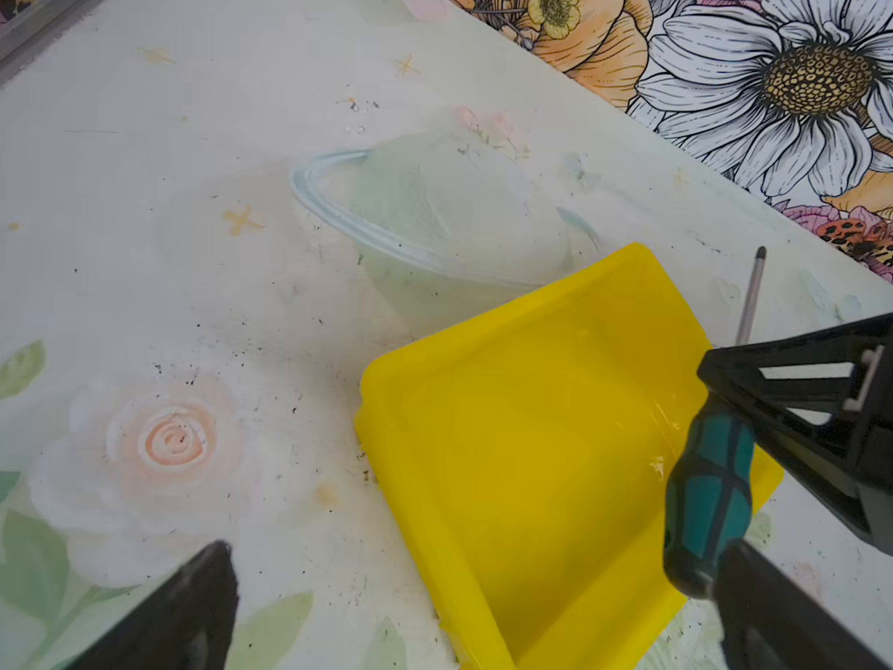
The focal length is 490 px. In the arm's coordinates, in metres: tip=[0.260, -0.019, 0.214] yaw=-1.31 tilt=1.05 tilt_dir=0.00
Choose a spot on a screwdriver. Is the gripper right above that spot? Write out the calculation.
Screwdriver: pixel (708, 485)
Going straight down, the gripper lands at: (315, 593)
Offset right in the picture ≈ 0.127 m
Offset up in the picture ≈ 0.032 m
Picture right, in the arm's axes = (cos(yaw), sin(yaw)) = (cos(-1.31), sin(-1.31)) = (0.258, -0.966)
Picture up, in the arm's axes = (-sin(yaw), cos(yaw)) = (0.966, 0.258)
Move = offset right × picture right + offset up × picture up = 0.127 × (0.258, -0.966) + 0.032 × (0.966, 0.258) = (0.064, -0.114) m
New position = tip + move = (0.260, -0.019) + (0.064, -0.114) = (0.324, -0.133) m
Length of the move = √(0.064² + (-0.114)²) = 0.131 m
Lined up (within 0.02 m)? 0.131 ≥ 0.02, so no
